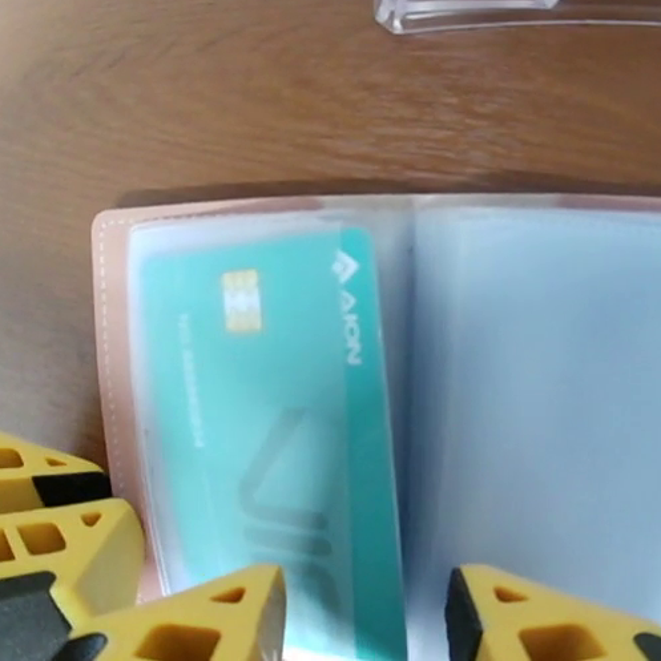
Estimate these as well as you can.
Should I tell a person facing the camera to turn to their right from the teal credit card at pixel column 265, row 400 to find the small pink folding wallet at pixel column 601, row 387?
No
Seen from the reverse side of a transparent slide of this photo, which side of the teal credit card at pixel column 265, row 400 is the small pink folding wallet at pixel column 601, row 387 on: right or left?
Left
